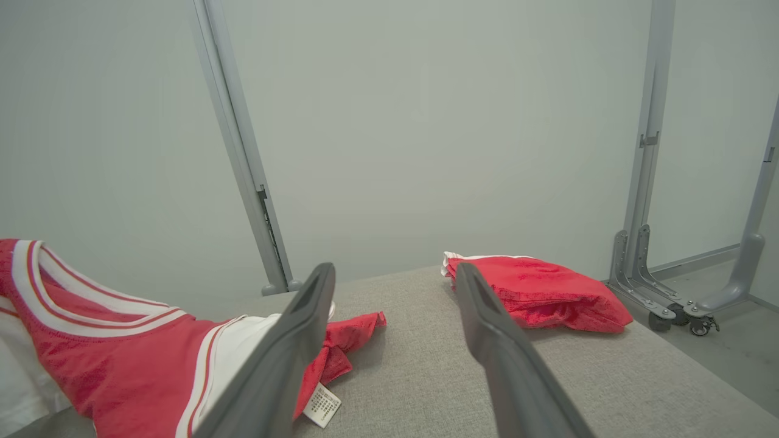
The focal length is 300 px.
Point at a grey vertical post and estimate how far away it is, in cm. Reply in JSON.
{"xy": [207, 16], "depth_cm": 60.5}
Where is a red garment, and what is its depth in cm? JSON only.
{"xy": [550, 297], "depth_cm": 29.2}
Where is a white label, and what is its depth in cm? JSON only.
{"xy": [323, 405], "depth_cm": 25.3}
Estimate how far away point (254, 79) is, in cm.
65.3
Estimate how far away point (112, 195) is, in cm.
68.0
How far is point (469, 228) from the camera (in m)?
0.819
